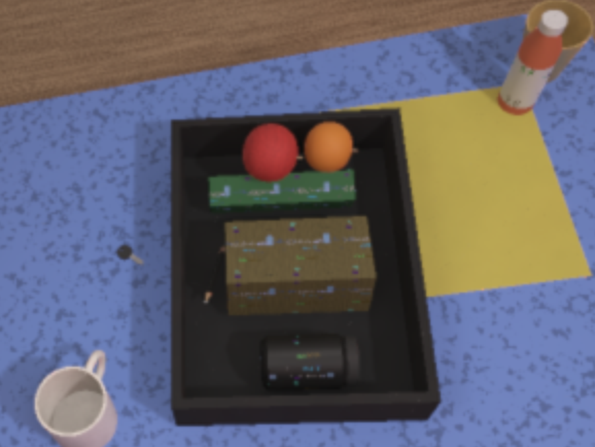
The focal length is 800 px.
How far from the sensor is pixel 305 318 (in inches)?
40.35

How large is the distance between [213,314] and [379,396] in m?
0.243

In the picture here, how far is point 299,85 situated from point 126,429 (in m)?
0.563

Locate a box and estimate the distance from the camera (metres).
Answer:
(283, 192), 1.063 metres

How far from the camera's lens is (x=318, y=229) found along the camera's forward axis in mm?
1007

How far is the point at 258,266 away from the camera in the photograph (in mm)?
968

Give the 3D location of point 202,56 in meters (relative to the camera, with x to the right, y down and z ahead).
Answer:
(-0.244, -0.425, 2.101)

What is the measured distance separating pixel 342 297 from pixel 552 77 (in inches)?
18.54

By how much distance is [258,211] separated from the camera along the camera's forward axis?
3.604 feet

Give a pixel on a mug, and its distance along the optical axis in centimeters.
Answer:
[77, 406], 94.6 centimeters

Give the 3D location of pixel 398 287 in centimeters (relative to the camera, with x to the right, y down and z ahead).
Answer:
(12.7, 8.3, 105.4)

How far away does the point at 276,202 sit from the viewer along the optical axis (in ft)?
3.478

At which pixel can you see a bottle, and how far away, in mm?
(534,64), 1114 mm

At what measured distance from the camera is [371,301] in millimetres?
1042

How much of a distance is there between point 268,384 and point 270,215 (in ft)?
0.848

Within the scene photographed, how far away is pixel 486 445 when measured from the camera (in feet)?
3.153

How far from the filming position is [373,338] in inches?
40.01
